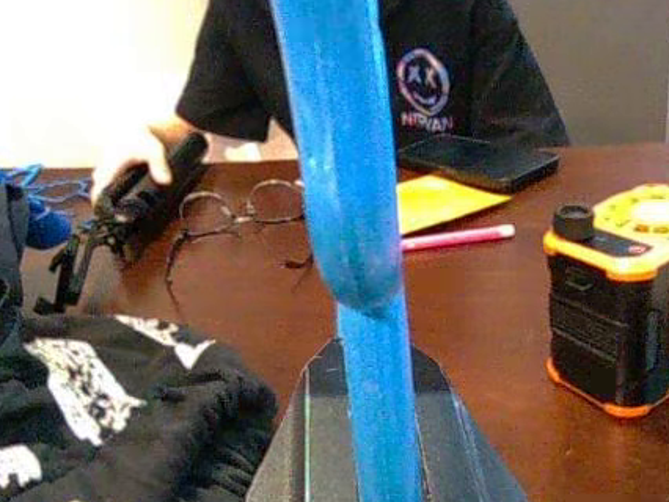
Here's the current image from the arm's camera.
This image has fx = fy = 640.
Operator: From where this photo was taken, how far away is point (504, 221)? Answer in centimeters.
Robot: Roughly 49.2 cm
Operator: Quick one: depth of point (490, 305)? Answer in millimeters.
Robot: Roughly 394 mm
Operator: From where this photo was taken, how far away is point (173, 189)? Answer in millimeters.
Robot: Roughly 674 mm
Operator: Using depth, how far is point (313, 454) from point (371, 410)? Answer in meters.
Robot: Roughly 0.017 m
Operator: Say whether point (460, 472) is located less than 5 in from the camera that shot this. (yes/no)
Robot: Yes
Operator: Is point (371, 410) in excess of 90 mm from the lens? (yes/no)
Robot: No
